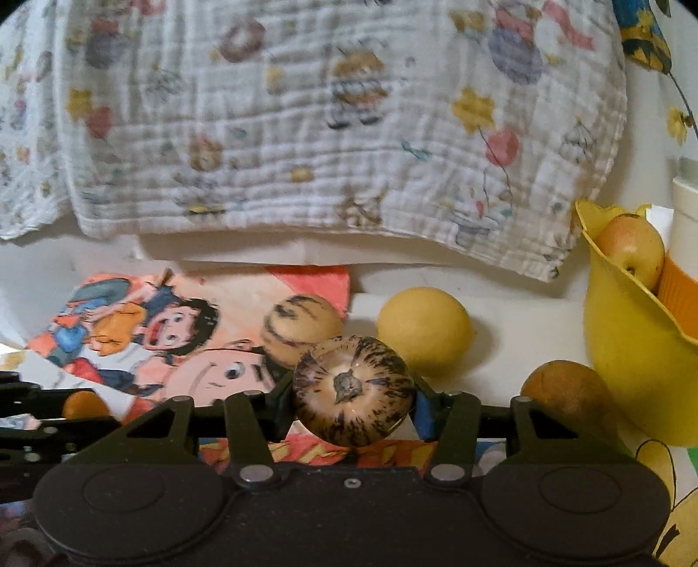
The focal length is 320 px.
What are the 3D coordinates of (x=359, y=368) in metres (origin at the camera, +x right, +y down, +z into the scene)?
(0.002, 0.024, 0.115)

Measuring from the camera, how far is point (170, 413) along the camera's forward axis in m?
0.077

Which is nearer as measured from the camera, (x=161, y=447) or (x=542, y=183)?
(x=161, y=447)

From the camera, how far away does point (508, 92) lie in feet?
0.516

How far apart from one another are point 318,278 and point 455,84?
19.4 centimetres

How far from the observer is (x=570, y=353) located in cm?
20.8

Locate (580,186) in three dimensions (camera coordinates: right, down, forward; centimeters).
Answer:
(16.2, -8.1, 18.1)

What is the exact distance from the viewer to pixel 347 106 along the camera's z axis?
18.7cm

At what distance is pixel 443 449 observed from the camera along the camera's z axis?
0.066 meters

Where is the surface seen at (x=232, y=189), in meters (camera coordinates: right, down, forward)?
(-0.093, -0.086, 0.229)

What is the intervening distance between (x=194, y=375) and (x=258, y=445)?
0.606ft

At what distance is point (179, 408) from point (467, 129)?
210mm

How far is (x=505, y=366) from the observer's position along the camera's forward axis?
0.210m

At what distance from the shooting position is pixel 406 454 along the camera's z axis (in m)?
0.161

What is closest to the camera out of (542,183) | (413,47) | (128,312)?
(413,47)

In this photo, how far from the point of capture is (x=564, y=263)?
23.7cm

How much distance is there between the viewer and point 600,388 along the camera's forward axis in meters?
0.127

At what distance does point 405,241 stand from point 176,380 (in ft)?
0.681

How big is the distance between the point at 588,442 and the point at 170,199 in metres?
0.288

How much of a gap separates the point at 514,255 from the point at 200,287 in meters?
0.288

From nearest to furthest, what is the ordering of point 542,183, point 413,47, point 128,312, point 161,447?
point 161,447
point 413,47
point 542,183
point 128,312

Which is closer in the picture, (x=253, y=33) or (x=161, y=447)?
(x=161, y=447)
